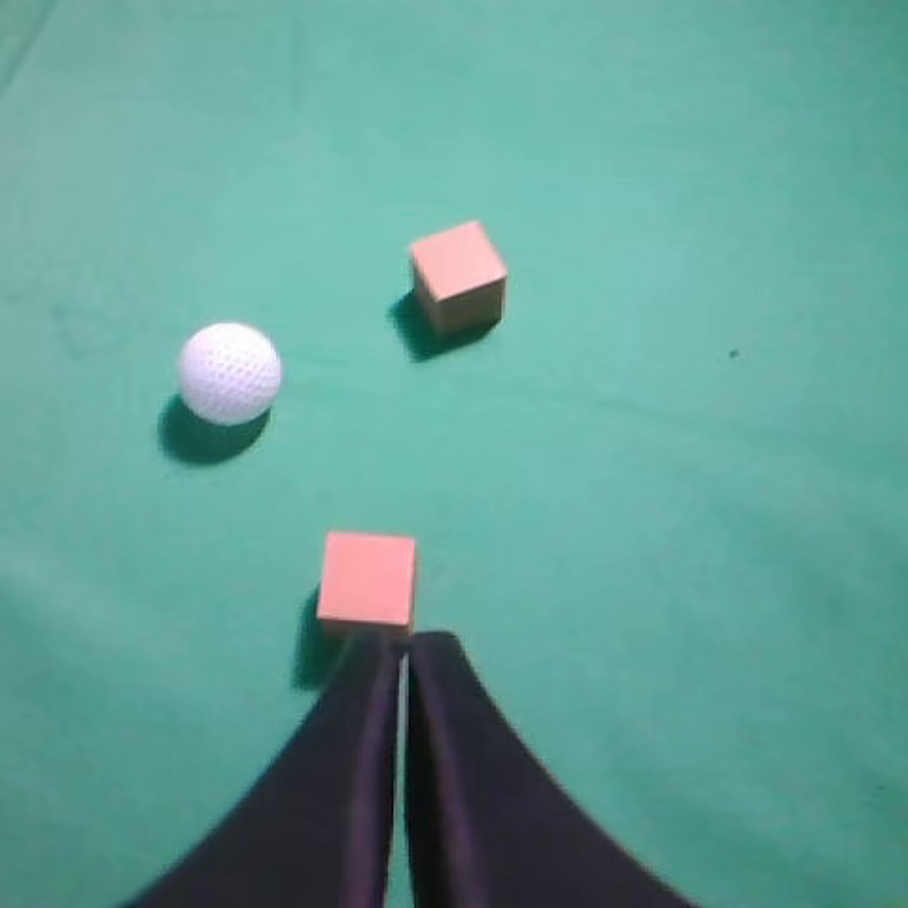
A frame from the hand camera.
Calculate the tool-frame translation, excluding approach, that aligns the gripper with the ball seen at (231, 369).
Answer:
left 5.6 centimeters, then down 5.2 centimeters
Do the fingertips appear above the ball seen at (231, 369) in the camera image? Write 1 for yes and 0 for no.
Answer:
0
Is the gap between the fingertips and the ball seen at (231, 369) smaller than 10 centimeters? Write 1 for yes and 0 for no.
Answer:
0
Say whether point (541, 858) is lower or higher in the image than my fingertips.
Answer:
lower
